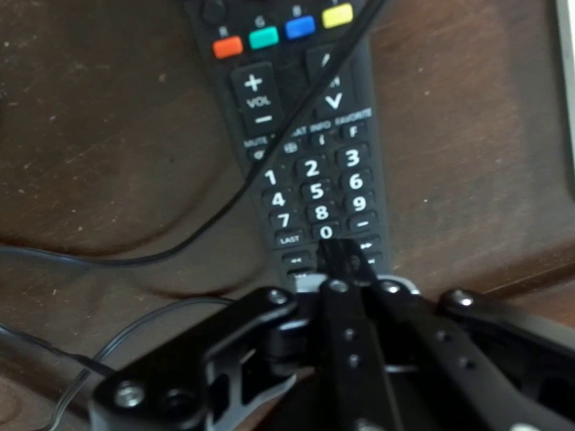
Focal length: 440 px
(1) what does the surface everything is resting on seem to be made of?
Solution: dark brown wood
(2) How much distance separates the camera from the zero key at [325, 231]? [millimeters] Digits only.
Solution: 174
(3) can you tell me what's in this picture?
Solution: a black remote control with number and colored buttons lies on a brown surface with a thin black cable running across it, and a black gripper reaches in from the bottom.
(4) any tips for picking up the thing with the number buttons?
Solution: move the cable off it first, then grip it by its long sides without pressing the buttons.
(5) Which object lies further away from the lens, pixel [115, 44] or pixel [50, 151]?
Solution: pixel [50, 151]
